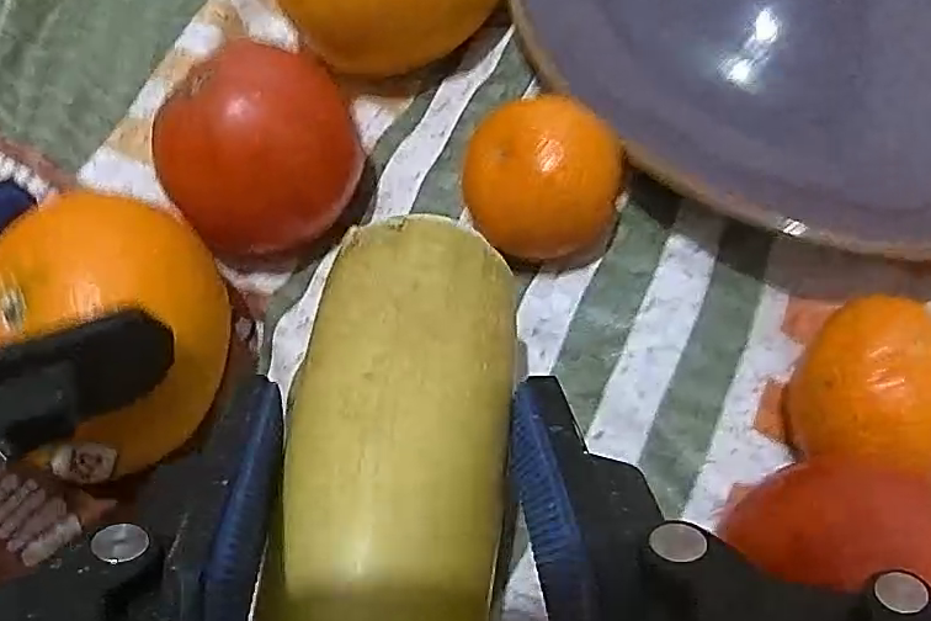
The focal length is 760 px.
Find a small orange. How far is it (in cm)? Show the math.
Position in the image: (544, 163)
Edges: (542, 95), (542, 260)
Apparent span = 260 − 95 = 165 px
True span ≈ 3.4 cm
Distance from the camera = focal length × true span ÷ apparent span = 760 × 3.4 ÷ 165 = 15.7 cm
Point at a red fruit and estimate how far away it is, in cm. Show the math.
Position in the image: (257, 152)
Edges: (195, 68), (325, 231)
Apparent span = √((325 − 195)² + (231 − 68)²) = 208 px
True span ≈ 4.7 cm
Distance from the camera = focal length × true span ÷ apparent span = 760 × 4.7 ÷ 208 = 17.2 cm
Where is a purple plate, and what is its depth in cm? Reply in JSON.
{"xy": [818, 19], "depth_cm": 18.2}
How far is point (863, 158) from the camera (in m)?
0.15
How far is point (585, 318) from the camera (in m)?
0.15
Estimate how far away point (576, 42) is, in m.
0.19
